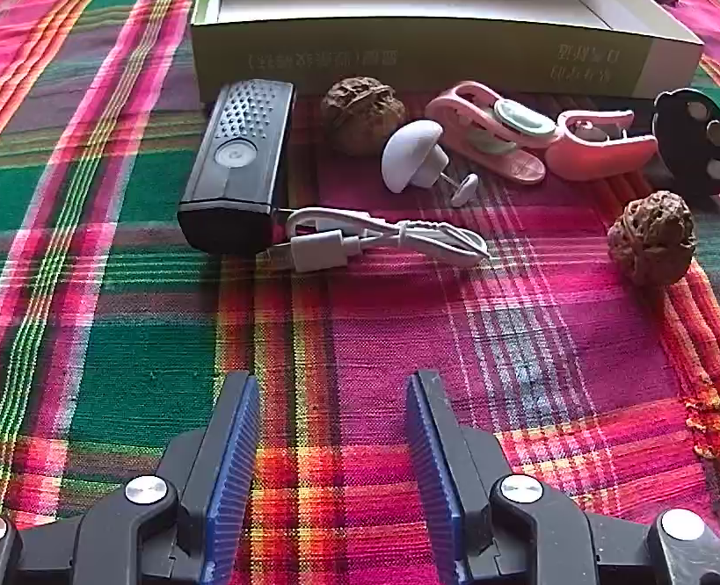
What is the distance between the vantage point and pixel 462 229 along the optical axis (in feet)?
0.523

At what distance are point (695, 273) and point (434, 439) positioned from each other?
0.416ft

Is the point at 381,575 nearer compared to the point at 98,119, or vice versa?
the point at 381,575

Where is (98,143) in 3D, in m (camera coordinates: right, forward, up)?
(-0.103, 0.190, 0.058)

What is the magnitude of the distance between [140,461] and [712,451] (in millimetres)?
147

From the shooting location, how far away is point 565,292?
154mm

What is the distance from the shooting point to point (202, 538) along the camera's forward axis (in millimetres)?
70

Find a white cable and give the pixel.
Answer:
[387, 233]

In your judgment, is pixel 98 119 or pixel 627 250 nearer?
pixel 627 250

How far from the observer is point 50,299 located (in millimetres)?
143

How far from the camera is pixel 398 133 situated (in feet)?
0.533

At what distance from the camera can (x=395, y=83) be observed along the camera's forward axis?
0.688 ft

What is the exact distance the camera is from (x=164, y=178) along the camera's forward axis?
178mm

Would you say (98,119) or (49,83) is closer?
(98,119)

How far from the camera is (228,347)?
0.138 metres

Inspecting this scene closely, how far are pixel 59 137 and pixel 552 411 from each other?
20.8 centimetres

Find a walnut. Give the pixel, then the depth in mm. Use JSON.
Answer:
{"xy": [362, 114], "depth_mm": 172}

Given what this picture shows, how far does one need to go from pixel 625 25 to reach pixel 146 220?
0.285 m

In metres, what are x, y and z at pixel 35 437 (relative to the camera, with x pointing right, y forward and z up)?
(-0.082, 0.117, -0.039)
